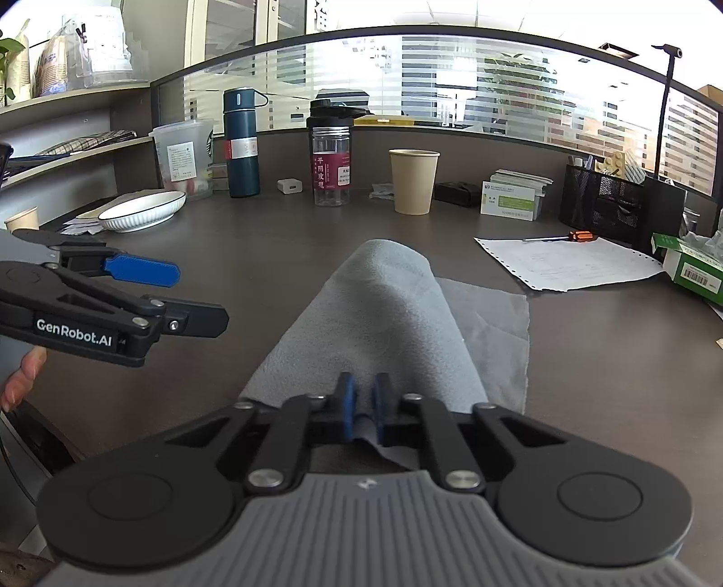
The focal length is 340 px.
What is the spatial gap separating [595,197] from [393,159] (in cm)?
33.9

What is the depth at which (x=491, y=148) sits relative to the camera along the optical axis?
0.539 metres

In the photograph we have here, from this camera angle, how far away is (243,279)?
0.969 feet

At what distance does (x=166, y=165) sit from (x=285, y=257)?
48.3 centimetres

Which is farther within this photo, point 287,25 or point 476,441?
point 287,25

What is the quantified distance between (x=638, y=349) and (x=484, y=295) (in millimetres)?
140

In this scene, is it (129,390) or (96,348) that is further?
(129,390)

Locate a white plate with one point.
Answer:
[142,209]

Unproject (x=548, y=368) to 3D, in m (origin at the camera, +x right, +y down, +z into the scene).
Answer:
(0.115, 0.043, 0.186)

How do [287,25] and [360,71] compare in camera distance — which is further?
[287,25]

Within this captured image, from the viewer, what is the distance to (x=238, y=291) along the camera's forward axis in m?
0.274

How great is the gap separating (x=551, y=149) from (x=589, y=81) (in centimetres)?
17.2

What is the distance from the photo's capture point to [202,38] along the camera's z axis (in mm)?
680

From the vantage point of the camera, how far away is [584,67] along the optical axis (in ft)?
1.330

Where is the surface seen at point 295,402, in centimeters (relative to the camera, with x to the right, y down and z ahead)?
(-2.0, 2.9, 9.1)

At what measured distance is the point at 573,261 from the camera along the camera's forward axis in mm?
330

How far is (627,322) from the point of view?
0.226 m

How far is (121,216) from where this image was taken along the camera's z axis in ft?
1.388
